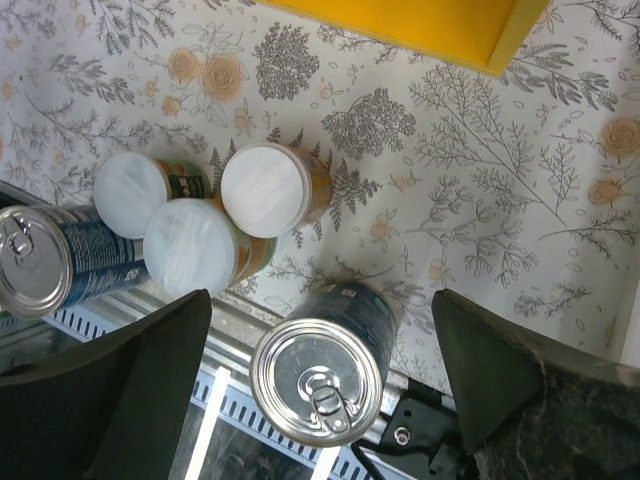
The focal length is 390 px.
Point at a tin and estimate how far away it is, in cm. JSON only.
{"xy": [318, 370], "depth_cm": 24.2}
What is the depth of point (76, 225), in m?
0.29
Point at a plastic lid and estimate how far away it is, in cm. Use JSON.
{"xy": [265, 189], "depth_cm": 27.0}
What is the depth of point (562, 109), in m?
0.28
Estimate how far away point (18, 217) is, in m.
0.29
